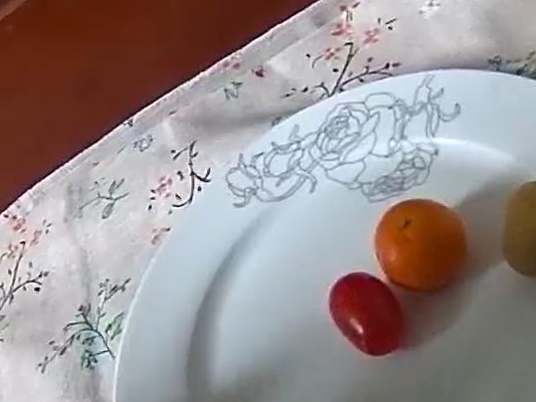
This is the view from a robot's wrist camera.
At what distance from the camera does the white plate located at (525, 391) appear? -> 20 cm
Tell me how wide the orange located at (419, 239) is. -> 3 cm
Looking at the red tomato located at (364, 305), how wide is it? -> 2 cm
